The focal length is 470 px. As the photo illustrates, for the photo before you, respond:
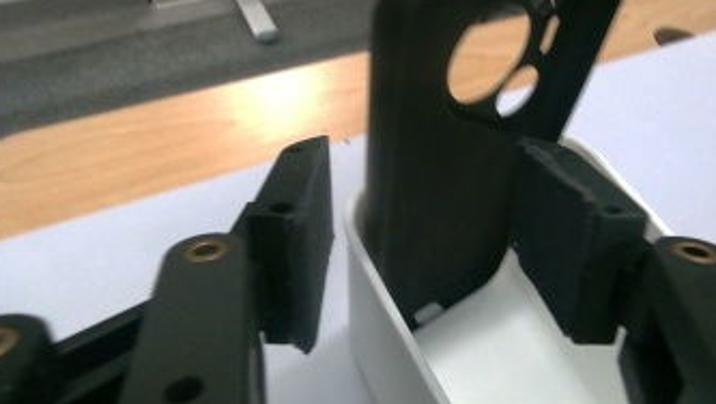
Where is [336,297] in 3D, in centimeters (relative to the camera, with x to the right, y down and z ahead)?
(-1.0, 4.6, 22.5)

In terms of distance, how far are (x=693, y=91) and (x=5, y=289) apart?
0.449 meters

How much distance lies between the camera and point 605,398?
0.614 ft

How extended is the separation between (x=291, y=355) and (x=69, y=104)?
1.251 metres

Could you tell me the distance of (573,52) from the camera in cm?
13.6

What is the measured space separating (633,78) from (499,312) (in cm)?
24.0

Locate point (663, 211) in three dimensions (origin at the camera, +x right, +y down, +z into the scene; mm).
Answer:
(184, 6, 267)

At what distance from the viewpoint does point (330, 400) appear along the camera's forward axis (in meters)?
0.195

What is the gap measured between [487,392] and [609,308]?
5.12 inches

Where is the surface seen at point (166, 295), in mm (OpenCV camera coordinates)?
(-28, 14, 70)

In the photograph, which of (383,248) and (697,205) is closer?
(383,248)

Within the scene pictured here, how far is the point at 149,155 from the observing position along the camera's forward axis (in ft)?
0.988

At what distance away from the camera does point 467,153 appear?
0.463ft

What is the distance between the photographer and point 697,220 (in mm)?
265

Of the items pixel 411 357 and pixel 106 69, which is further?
pixel 106 69

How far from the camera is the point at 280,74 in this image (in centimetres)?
35.6

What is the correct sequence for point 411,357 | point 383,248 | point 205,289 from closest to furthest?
point 205,289 < point 411,357 < point 383,248

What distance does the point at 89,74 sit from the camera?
128.2 cm

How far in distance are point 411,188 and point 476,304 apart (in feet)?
0.368

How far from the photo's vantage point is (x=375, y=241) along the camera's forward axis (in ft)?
0.456

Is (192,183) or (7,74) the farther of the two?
(7,74)

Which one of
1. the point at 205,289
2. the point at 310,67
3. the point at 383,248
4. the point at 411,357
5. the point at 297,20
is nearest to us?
the point at 205,289

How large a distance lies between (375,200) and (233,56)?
1.352 metres
